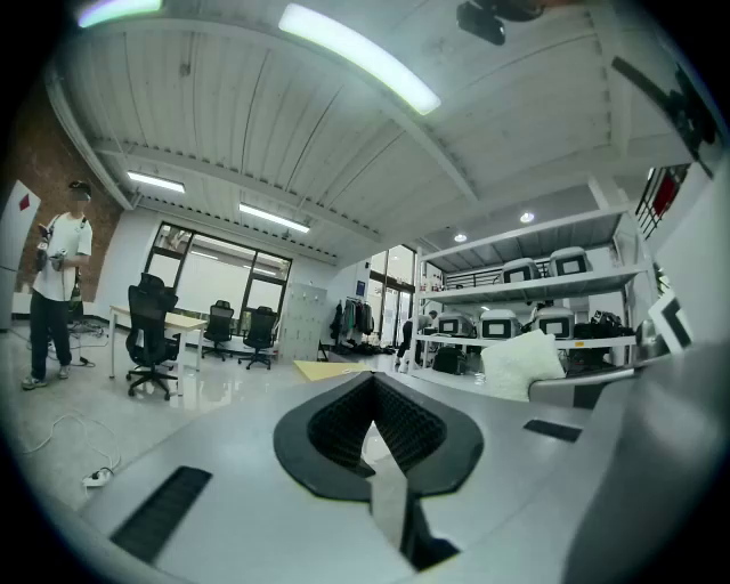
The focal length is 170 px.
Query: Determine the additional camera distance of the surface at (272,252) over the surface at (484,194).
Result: 2.25 m
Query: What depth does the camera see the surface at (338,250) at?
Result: 4.38 m
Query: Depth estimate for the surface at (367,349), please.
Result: 4.69 m
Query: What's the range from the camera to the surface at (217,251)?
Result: 3.27 m
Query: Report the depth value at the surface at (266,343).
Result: 2.92 m
